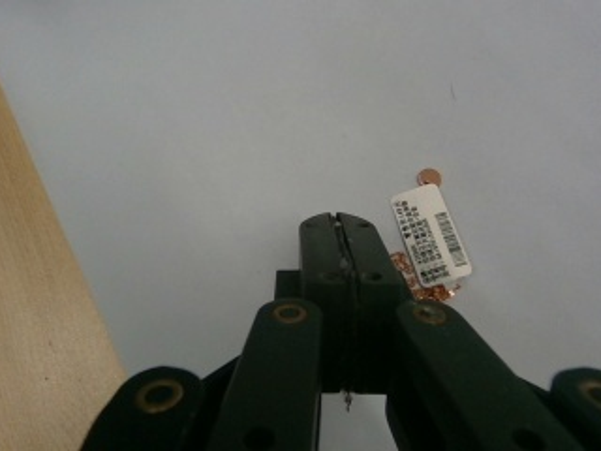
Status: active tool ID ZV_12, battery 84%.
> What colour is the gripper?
The gripper is black.
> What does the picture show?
A robot gripper is over a pale surface with a small copper-coloured item bearing a white barcode label beside it, and a strip of light wood at the left.
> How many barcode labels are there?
Just one.
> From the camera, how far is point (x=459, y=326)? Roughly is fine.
68 millimeters
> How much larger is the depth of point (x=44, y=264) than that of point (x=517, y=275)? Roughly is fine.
26 millimeters
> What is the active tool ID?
ZV_12
